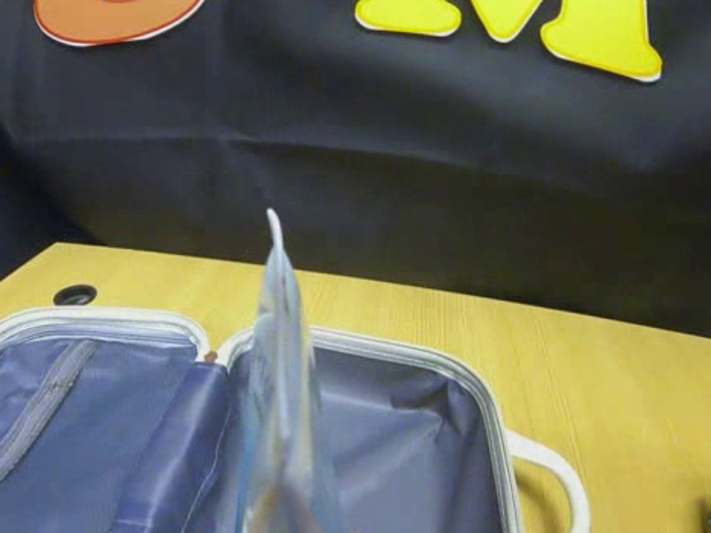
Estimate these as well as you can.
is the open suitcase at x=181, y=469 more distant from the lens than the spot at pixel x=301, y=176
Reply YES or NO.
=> NO
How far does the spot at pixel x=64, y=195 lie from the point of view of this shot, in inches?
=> 23.6in
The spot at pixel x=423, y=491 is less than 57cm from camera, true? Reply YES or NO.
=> YES
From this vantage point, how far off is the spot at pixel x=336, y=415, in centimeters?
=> 36.6cm
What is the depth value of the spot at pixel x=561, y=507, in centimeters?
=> 30.9cm
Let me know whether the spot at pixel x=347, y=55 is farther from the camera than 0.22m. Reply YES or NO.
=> YES
